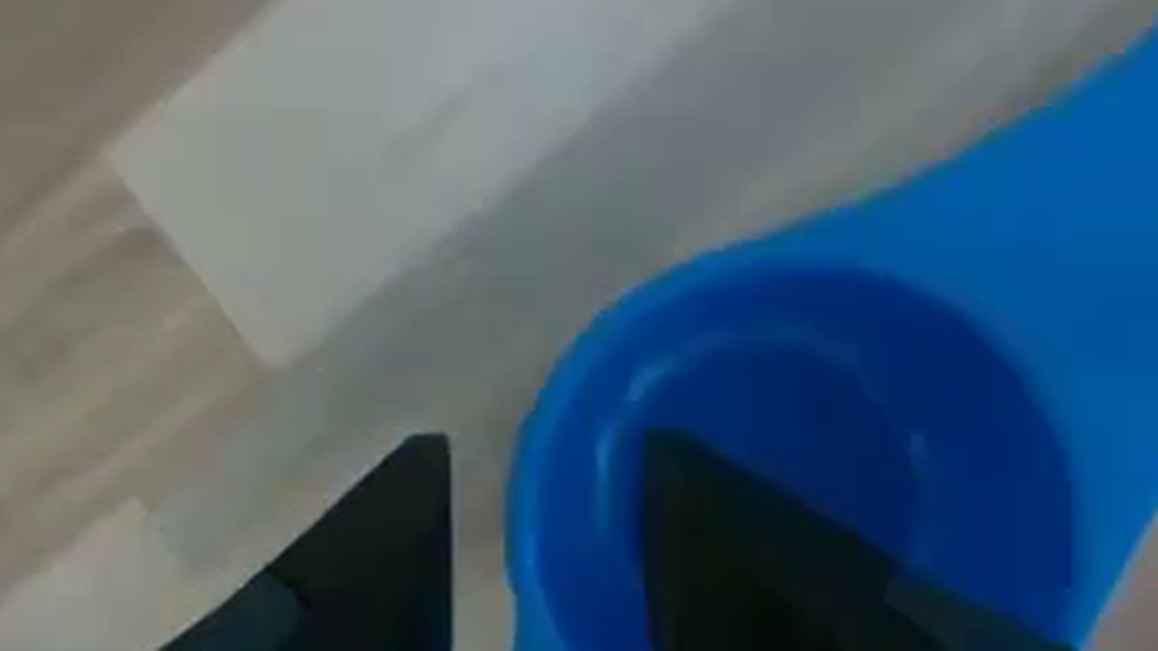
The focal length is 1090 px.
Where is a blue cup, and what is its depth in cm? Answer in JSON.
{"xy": [969, 352], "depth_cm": 11.7}
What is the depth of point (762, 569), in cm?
7.4
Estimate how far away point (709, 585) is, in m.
0.08
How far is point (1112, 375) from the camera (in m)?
0.12
